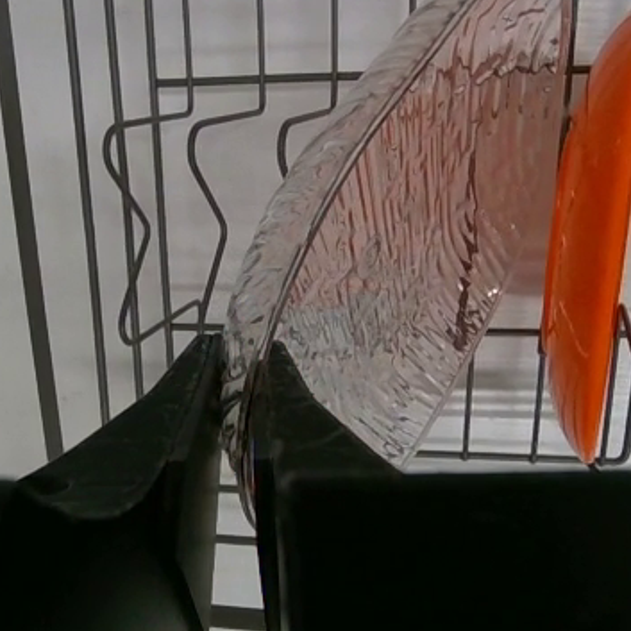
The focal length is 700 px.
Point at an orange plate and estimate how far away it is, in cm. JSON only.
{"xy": [594, 229], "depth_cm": 17.7}
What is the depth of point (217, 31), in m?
0.30
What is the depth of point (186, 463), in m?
0.08
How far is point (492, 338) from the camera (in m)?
0.32
